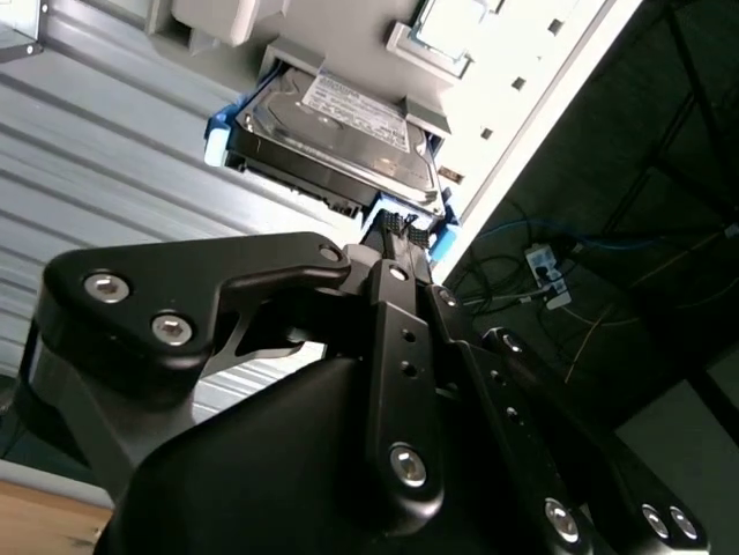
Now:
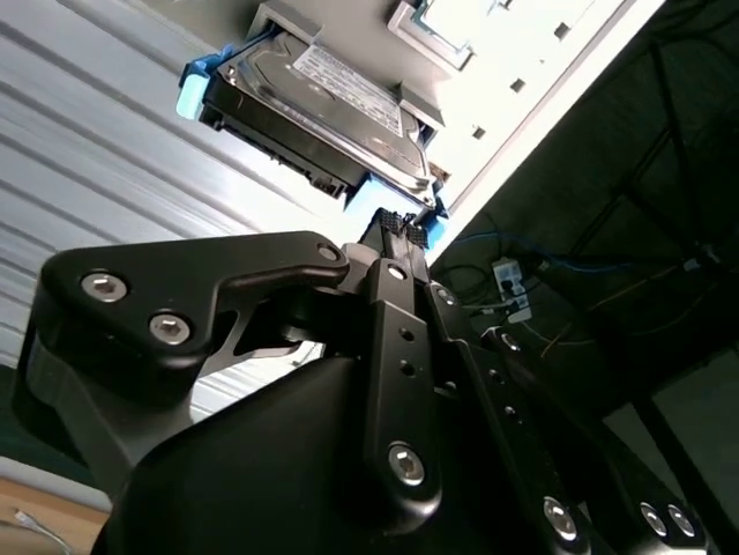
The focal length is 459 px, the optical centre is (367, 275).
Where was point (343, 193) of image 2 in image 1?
[359, 213]
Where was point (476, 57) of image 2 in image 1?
[474, 63]
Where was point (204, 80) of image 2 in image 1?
[226, 132]
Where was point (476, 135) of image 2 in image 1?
[484, 136]
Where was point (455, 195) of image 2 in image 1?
[470, 196]
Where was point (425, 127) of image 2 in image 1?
[432, 137]
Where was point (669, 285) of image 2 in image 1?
[712, 253]
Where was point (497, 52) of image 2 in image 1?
[494, 56]
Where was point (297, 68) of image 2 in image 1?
[306, 103]
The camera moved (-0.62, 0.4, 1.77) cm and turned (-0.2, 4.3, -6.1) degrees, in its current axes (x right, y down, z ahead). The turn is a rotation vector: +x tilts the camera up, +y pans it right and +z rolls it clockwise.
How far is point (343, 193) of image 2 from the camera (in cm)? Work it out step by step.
Same point in image 1: (359, 213)
Lens distortion: small
Corrected for the turn = (359, 213) rotated by (0.2, -4.3, 6.1) degrees = (331, 209)
Parallax in y = 209 - 193 = 16 px
Pixels from centre = 209 - 275 = -66 px
Depth = (focal length × move down - pixels from centre × move ahead) / parallax = (459 × 0.4 - (-66) × 1.77) / 16 = (183.6 - (-116.82)) / 16 = 300.42 / 16 = 18.8 cm
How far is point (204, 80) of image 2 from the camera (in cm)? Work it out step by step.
Same point in image 1: (226, 132)
Lens distortion: small
Corrected for the turn = (226, 132) rotated by (0.2, -4.3, 6.1) degrees = (204, 110)
Parallax in y = 110 - 80 = 30 px
Pixels from centre = 110 - 275 = -165 px
Depth = (focal length × move down - pixels from centre × move ahead) / parallax = (459 × 0.4 - (-165) × 1.77) / 30 = (183.6 - (-292.05)) / 30 = 475.65 / 30 = 15.9 cm
